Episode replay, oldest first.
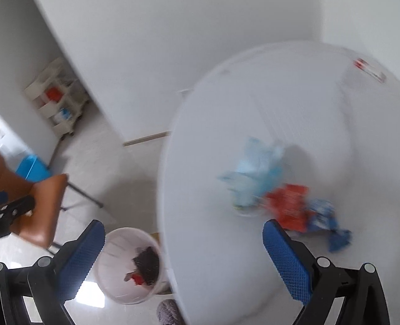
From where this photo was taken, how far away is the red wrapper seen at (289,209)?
253 millimeters
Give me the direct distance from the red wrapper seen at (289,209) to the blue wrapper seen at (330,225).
84 millimeters
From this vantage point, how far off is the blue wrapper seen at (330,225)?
242 millimeters
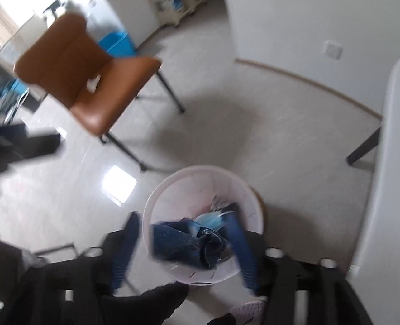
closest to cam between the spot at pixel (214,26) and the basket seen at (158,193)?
the basket seen at (158,193)
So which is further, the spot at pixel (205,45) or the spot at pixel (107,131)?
the spot at pixel (205,45)
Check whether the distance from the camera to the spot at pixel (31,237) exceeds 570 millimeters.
yep
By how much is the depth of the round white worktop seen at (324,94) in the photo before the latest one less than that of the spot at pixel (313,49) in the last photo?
374 millimeters
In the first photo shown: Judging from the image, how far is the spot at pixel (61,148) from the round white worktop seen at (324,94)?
2398 millimeters
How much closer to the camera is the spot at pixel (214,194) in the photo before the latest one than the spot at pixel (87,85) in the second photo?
449 millimeters
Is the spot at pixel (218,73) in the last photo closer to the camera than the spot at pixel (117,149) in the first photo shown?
yep
